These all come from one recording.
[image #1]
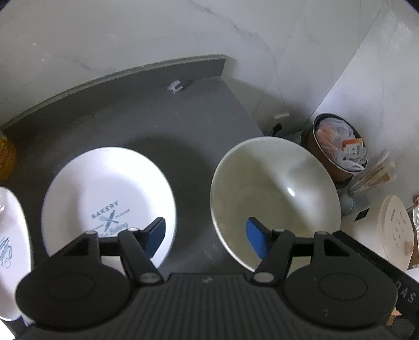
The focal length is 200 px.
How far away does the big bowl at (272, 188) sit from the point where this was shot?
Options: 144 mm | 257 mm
257 mm
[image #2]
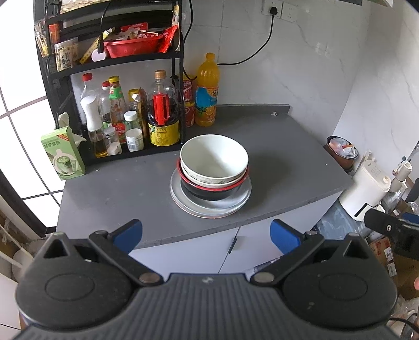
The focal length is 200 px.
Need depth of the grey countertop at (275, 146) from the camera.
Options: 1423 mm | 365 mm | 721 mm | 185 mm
721 mm
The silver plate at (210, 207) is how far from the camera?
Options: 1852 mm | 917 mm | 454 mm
454 mm
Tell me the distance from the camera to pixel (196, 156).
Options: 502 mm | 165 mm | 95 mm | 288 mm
502 mm
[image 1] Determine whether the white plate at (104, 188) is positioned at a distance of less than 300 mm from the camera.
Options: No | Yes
Yes
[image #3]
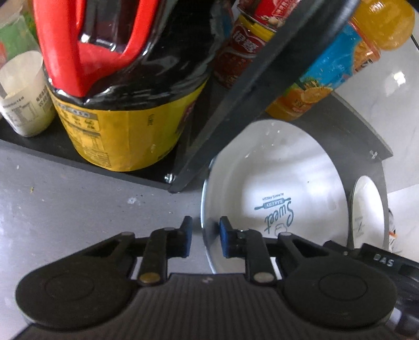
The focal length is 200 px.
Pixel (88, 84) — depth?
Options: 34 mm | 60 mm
60 mm
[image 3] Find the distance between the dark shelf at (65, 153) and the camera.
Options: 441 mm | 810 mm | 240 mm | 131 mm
131 mm
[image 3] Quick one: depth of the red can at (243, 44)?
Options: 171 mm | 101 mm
171 mm
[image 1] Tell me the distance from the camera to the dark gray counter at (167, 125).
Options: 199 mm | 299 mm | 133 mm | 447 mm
299 mm
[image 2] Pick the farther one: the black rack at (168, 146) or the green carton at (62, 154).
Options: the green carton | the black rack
the black rack
